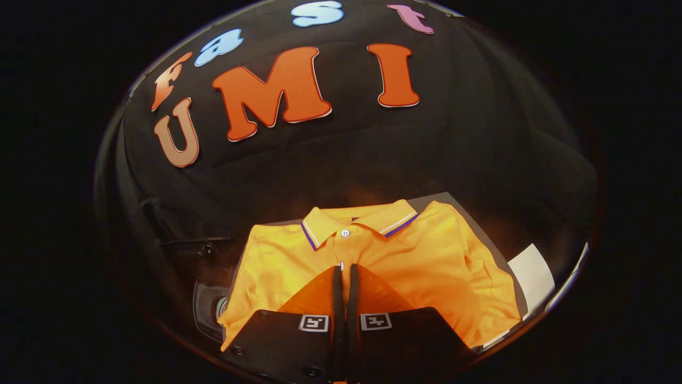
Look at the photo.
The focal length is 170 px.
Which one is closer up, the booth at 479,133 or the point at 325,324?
point at 325,324

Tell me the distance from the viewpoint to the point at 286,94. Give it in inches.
17.3

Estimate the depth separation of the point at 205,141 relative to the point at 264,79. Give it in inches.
3.5

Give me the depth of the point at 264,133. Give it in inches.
20.3

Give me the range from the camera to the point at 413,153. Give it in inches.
24.6

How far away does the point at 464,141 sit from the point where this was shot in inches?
23.0

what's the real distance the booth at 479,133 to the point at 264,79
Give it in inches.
34.8

